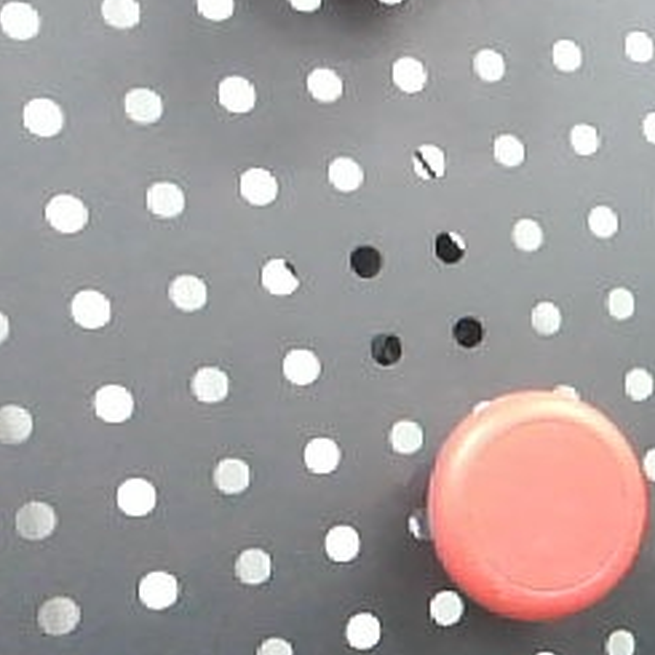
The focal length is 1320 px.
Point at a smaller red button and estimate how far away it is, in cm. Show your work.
Position in the image: (538, 506)
Endpoints: (537, 391), (537, 618)
Apparent size = 618 - 391 = 227 px
Physical size ≈ 3.8 cm
Distance = focal length × physical size / apparent size = 1320 × 3.8 / 227 = 22.1 cm
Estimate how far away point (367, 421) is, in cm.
23.0
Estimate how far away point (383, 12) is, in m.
0.23
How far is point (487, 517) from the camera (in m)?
0.22
